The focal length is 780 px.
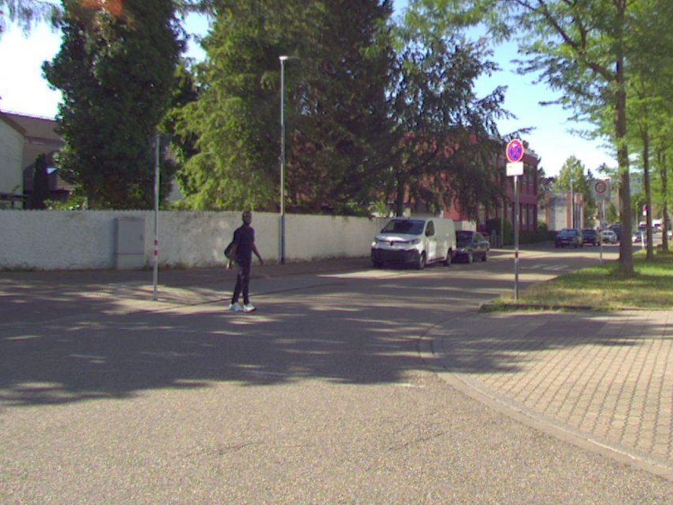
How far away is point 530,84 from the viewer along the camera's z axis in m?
31.4

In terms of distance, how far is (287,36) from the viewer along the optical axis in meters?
30.4

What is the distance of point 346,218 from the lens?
3344 centimetres

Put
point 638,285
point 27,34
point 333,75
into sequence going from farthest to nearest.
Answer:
1. point 333,75
2. point 27,34
3. point 638,285

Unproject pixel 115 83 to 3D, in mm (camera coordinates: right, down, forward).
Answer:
(-6097, -4606, 22396)

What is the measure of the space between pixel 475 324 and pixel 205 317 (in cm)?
461

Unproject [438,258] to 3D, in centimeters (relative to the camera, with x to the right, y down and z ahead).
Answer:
(394, 24, 2988)

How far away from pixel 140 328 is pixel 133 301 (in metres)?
4.13

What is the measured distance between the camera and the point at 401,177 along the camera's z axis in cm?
3611

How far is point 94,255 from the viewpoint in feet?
73.5

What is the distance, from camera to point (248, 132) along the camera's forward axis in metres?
29.9

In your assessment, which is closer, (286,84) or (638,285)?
(638,285)

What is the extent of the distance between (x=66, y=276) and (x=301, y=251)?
9.66m

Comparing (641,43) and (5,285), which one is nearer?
(641,43)

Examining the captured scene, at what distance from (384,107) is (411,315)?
19757 millimetres

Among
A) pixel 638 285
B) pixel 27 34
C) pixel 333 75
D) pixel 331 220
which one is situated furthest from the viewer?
pixel 333 75

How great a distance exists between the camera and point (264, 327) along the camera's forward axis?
1210cm

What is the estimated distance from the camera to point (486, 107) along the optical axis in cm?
3698

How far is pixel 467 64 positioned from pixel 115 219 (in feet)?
69.4

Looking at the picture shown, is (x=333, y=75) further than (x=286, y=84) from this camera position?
Yes

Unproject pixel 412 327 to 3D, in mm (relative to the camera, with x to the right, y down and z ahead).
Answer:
(1202, 1117, 12203)

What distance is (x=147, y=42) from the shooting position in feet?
75.4

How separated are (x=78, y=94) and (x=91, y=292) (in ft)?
27.6
